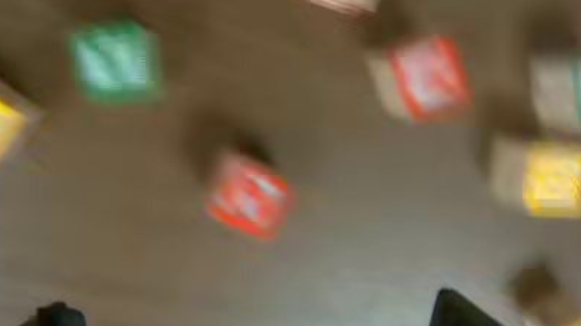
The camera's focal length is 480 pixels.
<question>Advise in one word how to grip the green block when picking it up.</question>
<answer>Gently</answer>
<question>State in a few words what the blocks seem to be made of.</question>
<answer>Wood, with painted or printed faces</answer>
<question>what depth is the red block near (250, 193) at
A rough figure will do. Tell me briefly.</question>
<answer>The camera is 23 centimeters from the red block near (250, 193).</answer>
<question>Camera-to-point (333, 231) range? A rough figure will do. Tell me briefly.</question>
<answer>Estimated at 28 centimeters.</answer>
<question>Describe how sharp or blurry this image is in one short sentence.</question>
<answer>The image is quite blurry, with soft edges on the blocks.</answer>
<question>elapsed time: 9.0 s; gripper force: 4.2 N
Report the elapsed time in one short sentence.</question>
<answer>The elapsed time is 9.0 s.</answer>
